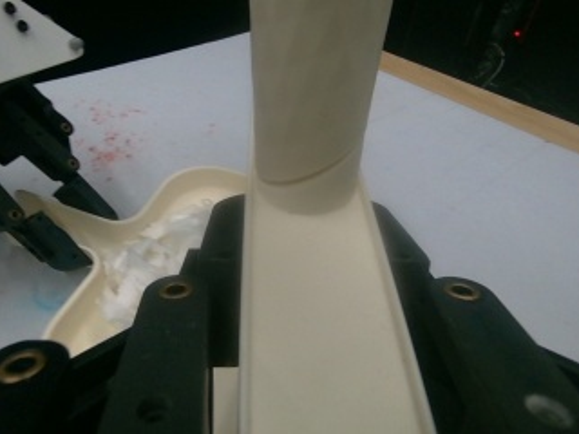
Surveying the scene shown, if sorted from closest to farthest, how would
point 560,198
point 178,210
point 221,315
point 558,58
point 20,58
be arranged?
point 221,315 < point 20,58 < point 178,210 < point 560,198 < point 558,58

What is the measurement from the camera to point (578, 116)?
1550 mm

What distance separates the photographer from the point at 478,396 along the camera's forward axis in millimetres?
55

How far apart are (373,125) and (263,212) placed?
305mm

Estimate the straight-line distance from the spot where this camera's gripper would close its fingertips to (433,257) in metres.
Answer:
0.168

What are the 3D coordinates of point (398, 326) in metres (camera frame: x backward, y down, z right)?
(-0.071, 0.020, 0.019)

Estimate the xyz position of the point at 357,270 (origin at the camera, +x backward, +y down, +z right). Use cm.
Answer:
(-8.1, 1.1, 1.4)

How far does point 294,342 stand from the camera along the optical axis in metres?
0.069

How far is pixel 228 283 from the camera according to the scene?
0.265 feet

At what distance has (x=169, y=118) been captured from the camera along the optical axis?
0.363 m

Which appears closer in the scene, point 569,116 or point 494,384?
point 494,384

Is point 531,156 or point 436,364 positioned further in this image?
point 531,156

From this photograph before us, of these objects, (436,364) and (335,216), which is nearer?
(436,364)

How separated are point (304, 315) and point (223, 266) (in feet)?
0.067

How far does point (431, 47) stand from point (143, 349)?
164.6 cm

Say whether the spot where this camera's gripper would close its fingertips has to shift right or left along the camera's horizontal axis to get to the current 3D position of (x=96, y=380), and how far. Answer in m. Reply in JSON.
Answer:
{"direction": "left", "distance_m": 0.035}

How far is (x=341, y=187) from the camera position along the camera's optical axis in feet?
0.306

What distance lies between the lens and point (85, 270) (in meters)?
0.228

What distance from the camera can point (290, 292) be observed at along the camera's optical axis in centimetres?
7.7

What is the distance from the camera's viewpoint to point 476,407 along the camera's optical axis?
0.179 feet

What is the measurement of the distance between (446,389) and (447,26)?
1653 millimetres

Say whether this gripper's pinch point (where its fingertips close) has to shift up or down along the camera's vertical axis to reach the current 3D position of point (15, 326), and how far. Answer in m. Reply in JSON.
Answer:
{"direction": "down", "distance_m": 0.050}

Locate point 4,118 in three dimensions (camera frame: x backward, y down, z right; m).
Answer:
(-0.182, -0.048, -0.139)

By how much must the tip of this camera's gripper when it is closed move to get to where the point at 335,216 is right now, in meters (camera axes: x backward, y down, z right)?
(0.020, -0.009, 0.009)

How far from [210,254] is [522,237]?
0.255m

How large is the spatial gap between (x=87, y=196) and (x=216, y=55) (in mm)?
325

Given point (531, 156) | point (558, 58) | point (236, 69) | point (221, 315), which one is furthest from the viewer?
point (558, 58)
